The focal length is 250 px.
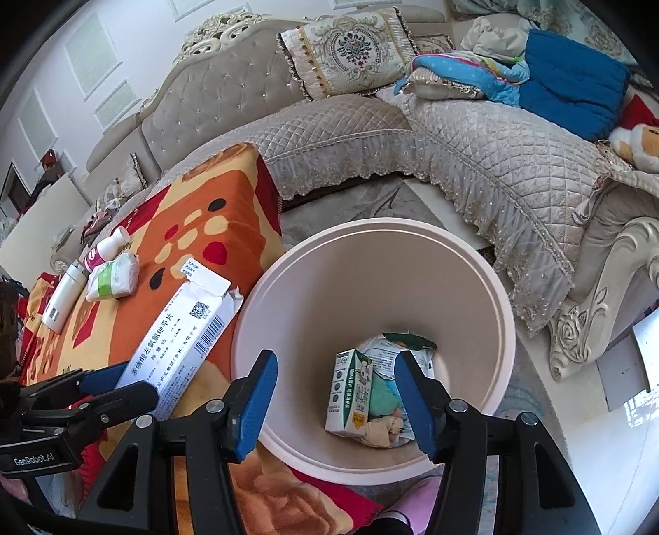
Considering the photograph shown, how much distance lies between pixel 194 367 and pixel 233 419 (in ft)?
0.317

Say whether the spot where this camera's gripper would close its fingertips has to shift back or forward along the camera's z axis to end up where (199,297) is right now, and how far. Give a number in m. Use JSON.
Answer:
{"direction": "forward", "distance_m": 0.034}

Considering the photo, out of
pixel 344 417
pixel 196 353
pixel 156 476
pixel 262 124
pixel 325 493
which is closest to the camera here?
pixel 156 476

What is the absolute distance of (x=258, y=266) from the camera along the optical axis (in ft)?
0.973

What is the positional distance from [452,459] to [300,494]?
0.198 m

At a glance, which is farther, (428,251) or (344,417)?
(344,417)

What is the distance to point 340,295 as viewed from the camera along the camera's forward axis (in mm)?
357

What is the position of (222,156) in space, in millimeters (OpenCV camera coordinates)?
(-233, -290, 450)

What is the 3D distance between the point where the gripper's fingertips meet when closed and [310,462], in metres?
0.100

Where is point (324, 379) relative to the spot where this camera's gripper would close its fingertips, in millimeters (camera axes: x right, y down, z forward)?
(-13, 98, 250)

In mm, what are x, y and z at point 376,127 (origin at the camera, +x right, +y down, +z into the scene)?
(177, -659, 853)

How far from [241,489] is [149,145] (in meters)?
1.998

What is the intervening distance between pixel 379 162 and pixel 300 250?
88.4cm

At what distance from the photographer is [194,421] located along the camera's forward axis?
6.6 cm

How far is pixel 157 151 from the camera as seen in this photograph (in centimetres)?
124.2

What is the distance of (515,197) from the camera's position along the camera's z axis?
418 mm

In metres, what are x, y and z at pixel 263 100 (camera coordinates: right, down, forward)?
(-0.391, -1.107, 1.116)

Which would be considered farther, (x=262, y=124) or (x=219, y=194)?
(x=262, y=124)

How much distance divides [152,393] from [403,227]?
270mm

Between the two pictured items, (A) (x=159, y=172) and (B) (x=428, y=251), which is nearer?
(B) (x=428, y=251)

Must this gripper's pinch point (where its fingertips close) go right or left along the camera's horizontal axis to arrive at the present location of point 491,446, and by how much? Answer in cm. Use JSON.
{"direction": "right", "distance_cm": 5.1}

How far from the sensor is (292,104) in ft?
3.793

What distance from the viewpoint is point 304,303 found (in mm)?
332

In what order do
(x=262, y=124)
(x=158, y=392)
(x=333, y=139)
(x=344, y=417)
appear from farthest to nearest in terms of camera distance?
1. (x=262, y=124)
2. (x=333, y=139)
3. (x=344, y=417)
4. (x=158, y=392)

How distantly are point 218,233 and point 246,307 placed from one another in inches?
3.38

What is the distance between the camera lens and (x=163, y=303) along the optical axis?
202 mm

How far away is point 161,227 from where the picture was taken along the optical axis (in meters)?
0.327
